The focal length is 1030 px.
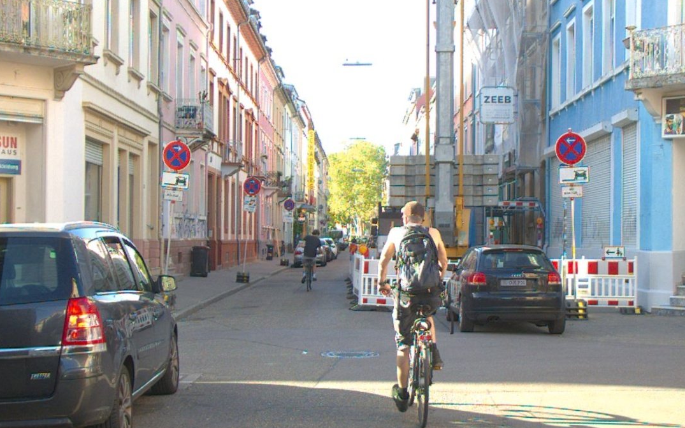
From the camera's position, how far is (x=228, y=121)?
4712 cm

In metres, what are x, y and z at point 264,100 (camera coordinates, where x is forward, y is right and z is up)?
(64.62, -4.89, 6.73)

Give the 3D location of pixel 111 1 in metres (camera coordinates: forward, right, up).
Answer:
(25.47, -5.65, 4.95)

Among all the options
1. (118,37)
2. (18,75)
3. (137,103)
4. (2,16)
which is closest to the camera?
(2,16)

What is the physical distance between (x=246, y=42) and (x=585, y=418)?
4729 cm

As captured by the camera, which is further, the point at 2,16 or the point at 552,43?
the point at 552,43

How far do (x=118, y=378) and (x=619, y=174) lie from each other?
1840 centimetres

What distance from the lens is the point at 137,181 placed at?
28.3 meters

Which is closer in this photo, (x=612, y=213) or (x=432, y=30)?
(x=612, y=213)

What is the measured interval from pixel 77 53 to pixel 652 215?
11.9 m

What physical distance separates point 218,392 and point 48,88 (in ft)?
40.0

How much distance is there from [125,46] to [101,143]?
299 cm

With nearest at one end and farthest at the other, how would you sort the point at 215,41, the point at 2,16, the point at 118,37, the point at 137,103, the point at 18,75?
the point at 2,16
the point at 18,75
the point at 118,37
the point at 137,103
the point at 215,41

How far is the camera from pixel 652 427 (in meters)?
8.55

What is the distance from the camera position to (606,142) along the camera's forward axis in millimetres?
24568

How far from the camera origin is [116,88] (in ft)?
83.6

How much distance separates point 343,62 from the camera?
46.7 metres

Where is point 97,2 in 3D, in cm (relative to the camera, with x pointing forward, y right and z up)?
(2352, -552, 456)

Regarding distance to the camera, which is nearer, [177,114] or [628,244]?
[628,244]

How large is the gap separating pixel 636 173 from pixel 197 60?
20.0m

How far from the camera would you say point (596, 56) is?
2603cm

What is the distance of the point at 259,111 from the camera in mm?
60821

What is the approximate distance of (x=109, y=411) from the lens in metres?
7.05
